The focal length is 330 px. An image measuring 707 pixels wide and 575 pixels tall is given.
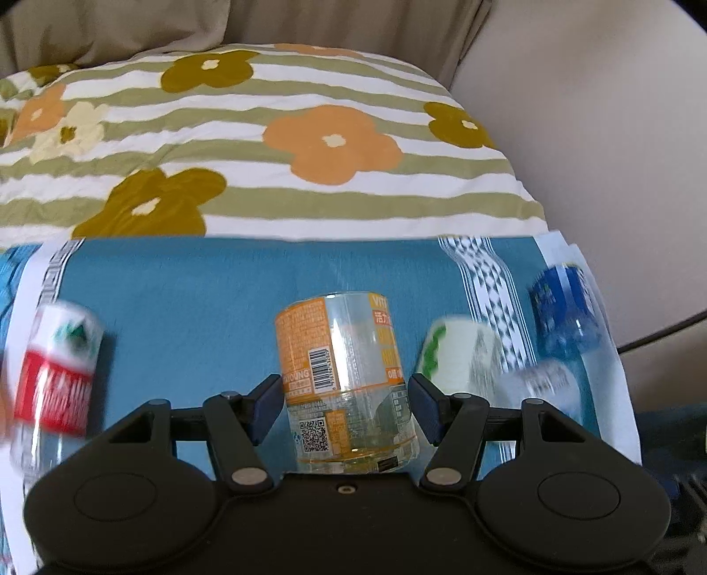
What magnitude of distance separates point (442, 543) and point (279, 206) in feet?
1.789

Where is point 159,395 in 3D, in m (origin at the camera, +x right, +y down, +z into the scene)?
(-0.137, 0.064, 0.206)

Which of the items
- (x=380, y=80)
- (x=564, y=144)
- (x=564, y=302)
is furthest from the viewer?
(x=380, y=80)

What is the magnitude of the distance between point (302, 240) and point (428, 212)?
35.4 cm

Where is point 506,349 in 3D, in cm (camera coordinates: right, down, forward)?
(15.2, 4.1, 28.9)

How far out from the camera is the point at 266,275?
266mm

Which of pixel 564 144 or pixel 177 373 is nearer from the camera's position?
pixel 177 373

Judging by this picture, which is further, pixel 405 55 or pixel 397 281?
pixel 405 55

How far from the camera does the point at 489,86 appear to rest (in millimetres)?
878

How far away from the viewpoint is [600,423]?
0.808 ft

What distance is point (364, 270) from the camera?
291mm

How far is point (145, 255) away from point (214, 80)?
673 millimetres

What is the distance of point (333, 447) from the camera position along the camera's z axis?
123mm

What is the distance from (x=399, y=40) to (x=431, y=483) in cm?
139.5

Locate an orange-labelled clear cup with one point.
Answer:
(340, 376)

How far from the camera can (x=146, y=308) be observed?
0.751 feet

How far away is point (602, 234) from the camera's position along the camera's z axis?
62.0 cm

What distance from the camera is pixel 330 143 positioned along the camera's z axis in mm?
626

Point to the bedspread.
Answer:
(265, 146)
